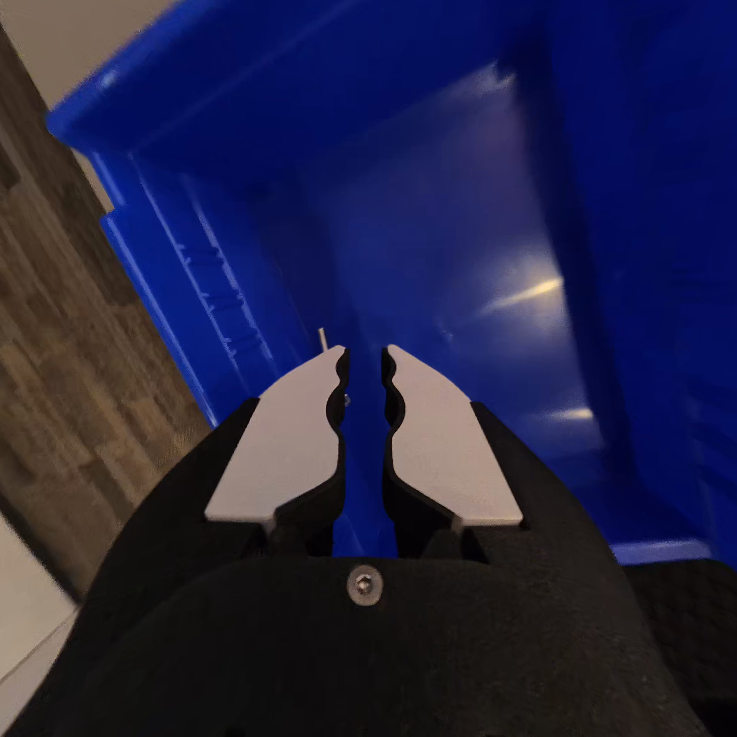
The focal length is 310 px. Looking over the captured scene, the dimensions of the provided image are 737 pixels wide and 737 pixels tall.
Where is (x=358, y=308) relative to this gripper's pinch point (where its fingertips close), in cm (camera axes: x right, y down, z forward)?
(-0.6, -3.3, 6.5)

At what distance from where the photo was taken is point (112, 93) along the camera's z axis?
102 mm

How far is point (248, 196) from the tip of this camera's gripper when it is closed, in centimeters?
13.7

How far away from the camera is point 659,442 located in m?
0.173

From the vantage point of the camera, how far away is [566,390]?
0.655 feet

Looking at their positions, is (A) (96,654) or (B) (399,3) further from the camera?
(B) (399,3)

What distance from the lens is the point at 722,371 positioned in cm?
12.1

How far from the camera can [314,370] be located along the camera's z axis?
10.8 cm

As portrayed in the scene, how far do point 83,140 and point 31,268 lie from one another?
154.6cm

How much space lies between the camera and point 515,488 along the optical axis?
0.070 meters

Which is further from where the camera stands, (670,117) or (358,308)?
(358,308)

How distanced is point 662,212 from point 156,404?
1.453 metres

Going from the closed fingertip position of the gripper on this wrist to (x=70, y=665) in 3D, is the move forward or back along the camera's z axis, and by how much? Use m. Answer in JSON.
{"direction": "back", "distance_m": 0.101}

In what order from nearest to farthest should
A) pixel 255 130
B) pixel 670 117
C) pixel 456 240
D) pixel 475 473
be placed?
pixel 475 473
pixel 670 117
pixel 255 130
pixel 456 240

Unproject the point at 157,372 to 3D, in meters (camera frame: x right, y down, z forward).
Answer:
(-0.787, 0.014, 1.155)

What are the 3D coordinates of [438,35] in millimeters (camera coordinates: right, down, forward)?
(30, -141, 131)

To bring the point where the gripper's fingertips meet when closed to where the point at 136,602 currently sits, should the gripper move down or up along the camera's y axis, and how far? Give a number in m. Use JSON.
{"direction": "down", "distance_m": 0.046}

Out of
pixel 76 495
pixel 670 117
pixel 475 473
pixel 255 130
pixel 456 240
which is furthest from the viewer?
pixel 76 495

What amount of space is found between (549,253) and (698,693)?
34.1cm

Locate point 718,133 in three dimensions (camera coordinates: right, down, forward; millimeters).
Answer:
(108, -72, 95)

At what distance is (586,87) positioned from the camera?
13.7cm

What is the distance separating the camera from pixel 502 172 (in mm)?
172

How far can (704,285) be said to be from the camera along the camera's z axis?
11.6cm

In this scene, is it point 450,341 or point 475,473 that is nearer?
point 475,473

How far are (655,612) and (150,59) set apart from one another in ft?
1.311

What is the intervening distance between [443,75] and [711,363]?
7.08 inches

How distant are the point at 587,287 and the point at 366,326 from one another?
0.134 metres
